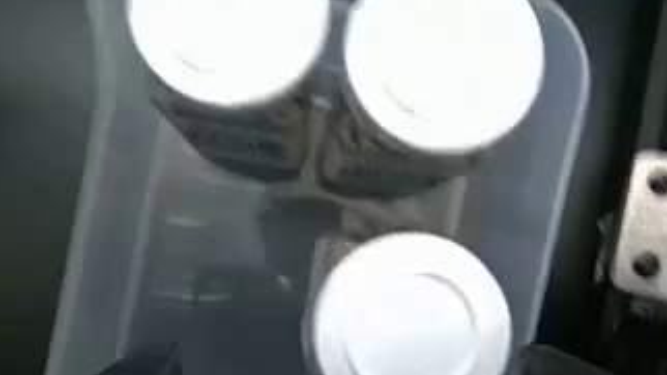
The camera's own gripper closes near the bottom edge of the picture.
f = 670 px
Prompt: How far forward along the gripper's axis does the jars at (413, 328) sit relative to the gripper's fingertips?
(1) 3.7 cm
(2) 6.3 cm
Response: 1

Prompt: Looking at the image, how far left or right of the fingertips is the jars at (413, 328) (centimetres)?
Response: right 1.6 cm

